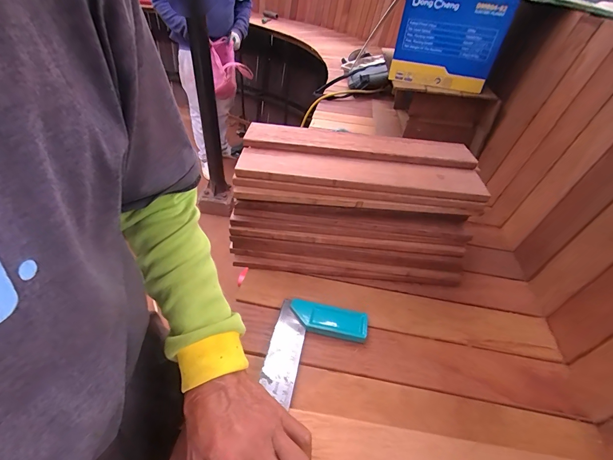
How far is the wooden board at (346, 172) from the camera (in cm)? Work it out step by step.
Opposite edges: (236, 164), (486, 188)
Real size ~ 34.6 cm
Size in the image = sqrt((486 - 236)**2 + (188 - 164)**2) = 251 px
Focal length ~ 320 px
Depth = focal length * real size / size in the image = 320 * 34.6 / 251 = 44.1 cm
